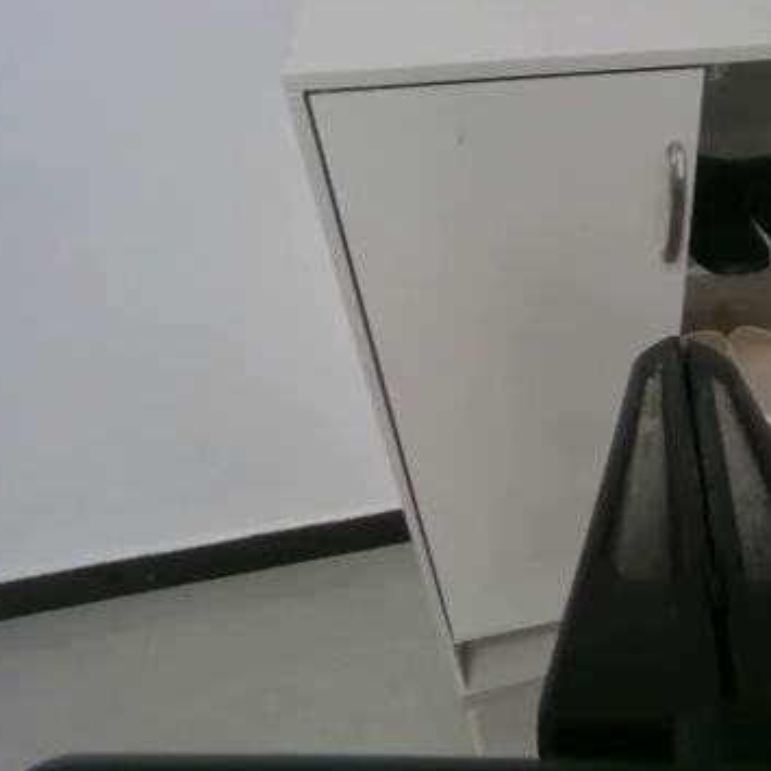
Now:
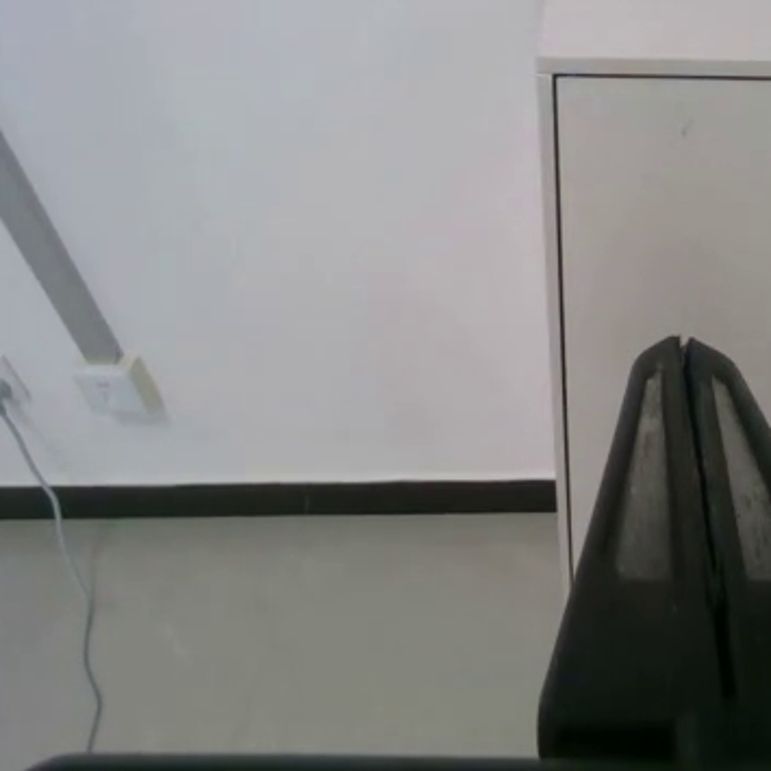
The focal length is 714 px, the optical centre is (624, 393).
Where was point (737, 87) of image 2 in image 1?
[505, 87]
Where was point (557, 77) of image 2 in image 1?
[308, 94]
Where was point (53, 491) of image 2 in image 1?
out of view
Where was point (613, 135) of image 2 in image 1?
[382, 148]
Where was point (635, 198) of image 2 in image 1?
[421, 211]
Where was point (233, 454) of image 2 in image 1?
[47, 539]
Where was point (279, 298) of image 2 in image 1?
[69, 360]
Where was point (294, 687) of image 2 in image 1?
out of view
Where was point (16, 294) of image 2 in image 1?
out of view
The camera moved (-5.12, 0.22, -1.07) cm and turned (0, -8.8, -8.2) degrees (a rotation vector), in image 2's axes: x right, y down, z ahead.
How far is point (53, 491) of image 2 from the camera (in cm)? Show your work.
Match in image 1: out of view, so can't triangulate
Depth by eye: about 109.4 cm
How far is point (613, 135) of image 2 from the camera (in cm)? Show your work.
Match in image 1: (382, 148)
Lens distortion: small
Without the rotation = (382, 148) rotated by (0, 8.8, 8.2) degrees = (534, 133)
Parallax in x = 534 - 613 = -79 px
Pixels from centre = 534 - 624 = -90 px
Depth = (focal length * move right - pixels from centre * move ahead) / parallax = (714 * (-5.12) - (-90) * (-1.07)) / (-79) = (-3655.68 - 96.3) / (-79) = -3751.98 / (-79) = 47.5 cm
